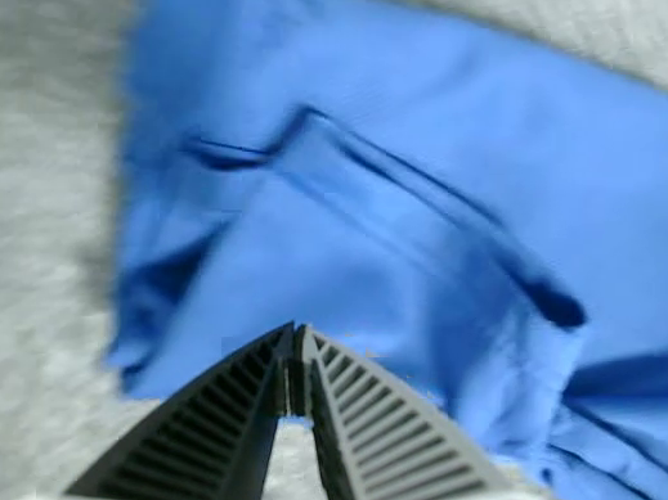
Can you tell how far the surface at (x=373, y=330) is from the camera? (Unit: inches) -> Estimated at 7.3 in.
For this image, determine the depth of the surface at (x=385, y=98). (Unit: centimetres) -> It's about 16.5 cm away.
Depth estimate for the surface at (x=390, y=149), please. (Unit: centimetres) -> The depth is 17.0 cm.
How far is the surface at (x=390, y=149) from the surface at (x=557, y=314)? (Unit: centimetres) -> Around 7.4 cm.
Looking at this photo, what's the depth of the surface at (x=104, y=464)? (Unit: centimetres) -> The surface at (x=104, y=464) sits about 8.3 cm away.
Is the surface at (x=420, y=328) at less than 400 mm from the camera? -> Yes.
